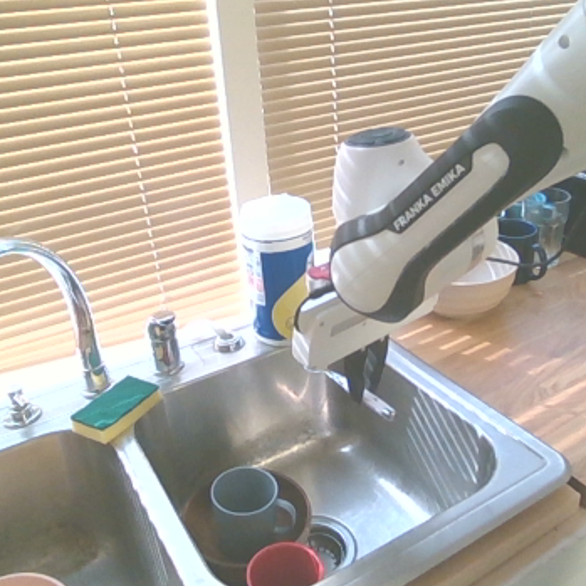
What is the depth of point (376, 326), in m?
0.78
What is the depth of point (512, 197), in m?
0.48
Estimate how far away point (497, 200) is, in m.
0.48
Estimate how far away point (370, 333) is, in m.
0.77
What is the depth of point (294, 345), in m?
0.74
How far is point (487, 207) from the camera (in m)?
0.49
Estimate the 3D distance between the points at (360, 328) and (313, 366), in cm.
7.0
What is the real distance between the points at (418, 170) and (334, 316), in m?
0.19
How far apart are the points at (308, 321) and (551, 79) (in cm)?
36.7
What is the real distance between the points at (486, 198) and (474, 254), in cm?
14.4
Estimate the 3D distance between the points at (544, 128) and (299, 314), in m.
0.34
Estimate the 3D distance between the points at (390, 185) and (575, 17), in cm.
24.6
